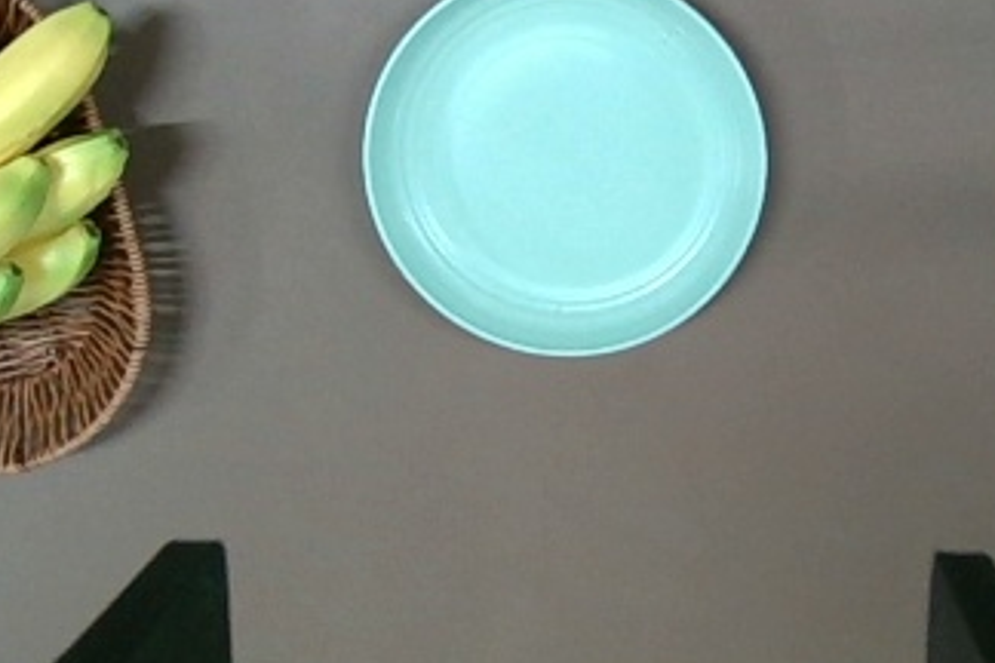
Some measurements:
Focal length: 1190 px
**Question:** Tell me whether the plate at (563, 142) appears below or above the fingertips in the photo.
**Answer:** above

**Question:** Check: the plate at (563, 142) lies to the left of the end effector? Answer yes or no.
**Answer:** yes

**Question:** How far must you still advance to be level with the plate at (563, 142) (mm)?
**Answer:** about 446 millimetres

